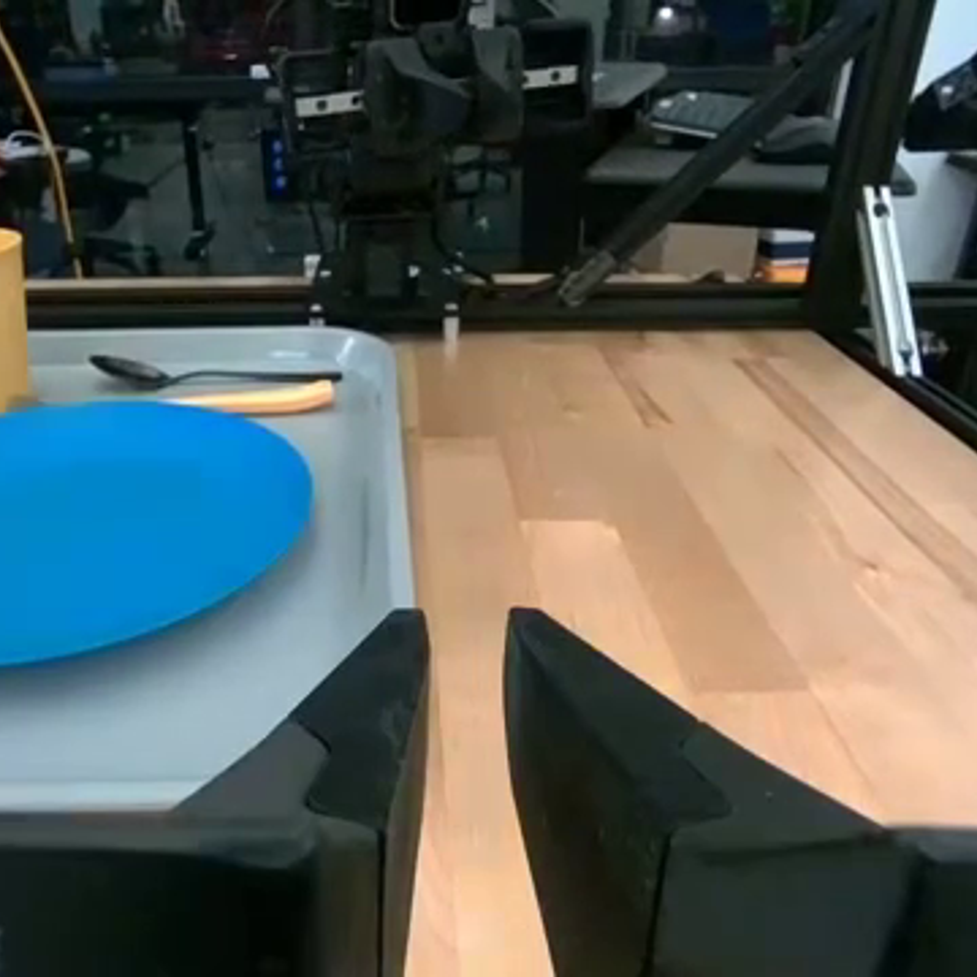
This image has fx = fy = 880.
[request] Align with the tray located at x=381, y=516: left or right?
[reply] left
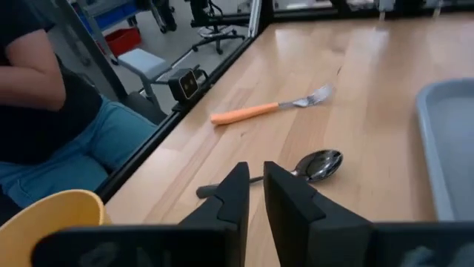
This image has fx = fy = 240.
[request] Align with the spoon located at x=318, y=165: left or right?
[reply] right
